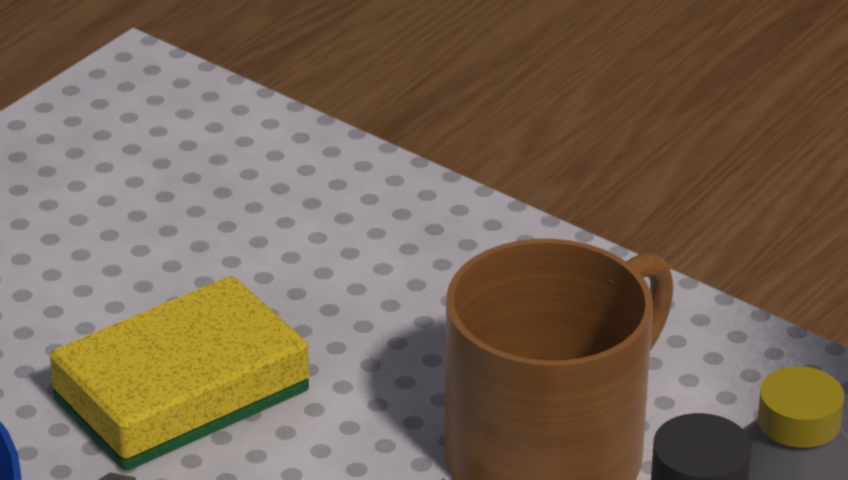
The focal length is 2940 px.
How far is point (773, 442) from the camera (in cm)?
105.8
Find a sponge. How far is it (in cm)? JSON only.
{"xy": [179, 372], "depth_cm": 124.6}
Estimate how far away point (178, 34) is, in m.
3.096
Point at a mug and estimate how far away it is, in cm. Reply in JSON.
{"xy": [556, 398], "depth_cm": 117.5}
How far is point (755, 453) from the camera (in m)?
1.063
